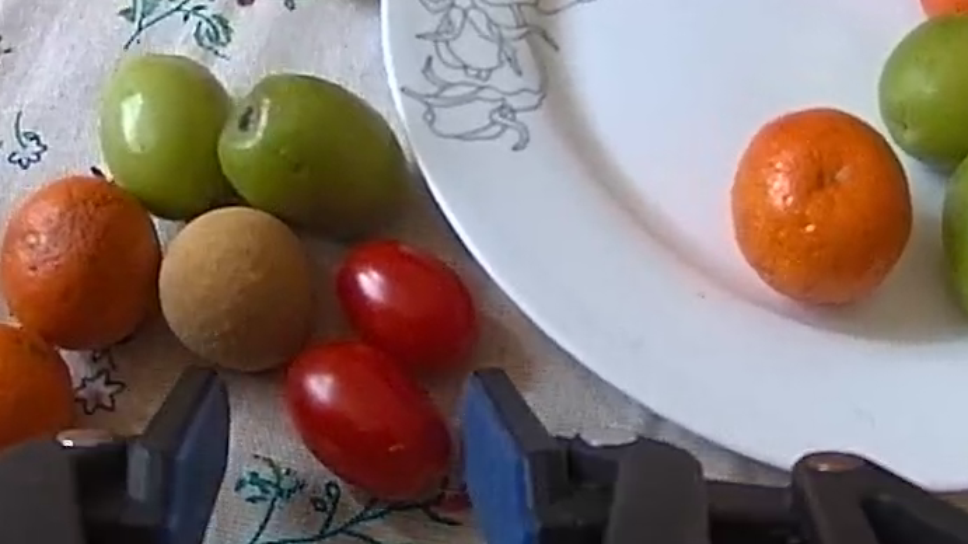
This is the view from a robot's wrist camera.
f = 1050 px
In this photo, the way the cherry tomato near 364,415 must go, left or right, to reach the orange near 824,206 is right.
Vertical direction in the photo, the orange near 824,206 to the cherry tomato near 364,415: down.
